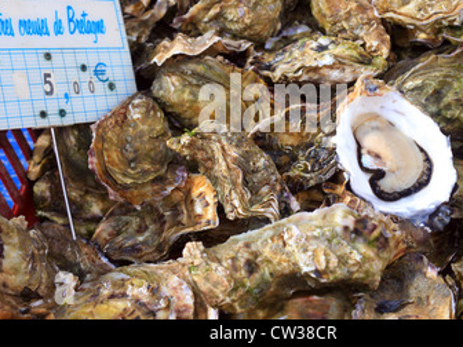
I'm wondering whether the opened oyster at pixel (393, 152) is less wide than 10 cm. yes
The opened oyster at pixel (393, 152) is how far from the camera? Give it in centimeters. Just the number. 48.4
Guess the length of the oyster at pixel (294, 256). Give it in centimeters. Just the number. 11.0
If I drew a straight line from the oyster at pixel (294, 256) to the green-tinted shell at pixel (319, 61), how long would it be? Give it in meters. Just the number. 0.143
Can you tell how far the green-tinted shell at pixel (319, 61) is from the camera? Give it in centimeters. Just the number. 49.2
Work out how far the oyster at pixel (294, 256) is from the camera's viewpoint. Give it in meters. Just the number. 0.399
